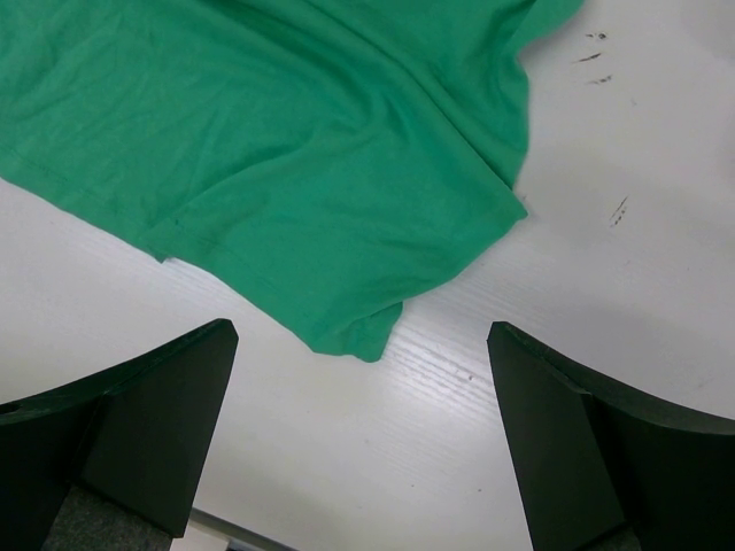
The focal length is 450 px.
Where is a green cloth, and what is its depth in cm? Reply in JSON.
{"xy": [323, 152], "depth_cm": 26.6}
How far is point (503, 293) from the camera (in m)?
0.285
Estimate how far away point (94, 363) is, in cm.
32.1
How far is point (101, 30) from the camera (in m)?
0.255
